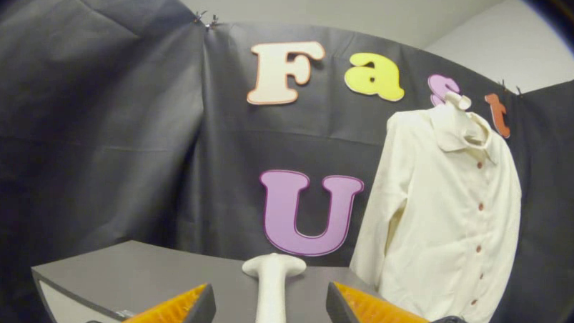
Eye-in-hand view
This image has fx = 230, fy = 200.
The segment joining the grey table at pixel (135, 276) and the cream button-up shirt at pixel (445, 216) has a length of 51.1cm.
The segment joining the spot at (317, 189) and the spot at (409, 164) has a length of 38.0cm.
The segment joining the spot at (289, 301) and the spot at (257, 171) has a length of 51.0cm.
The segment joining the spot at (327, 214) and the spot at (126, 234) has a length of 57.5cm.
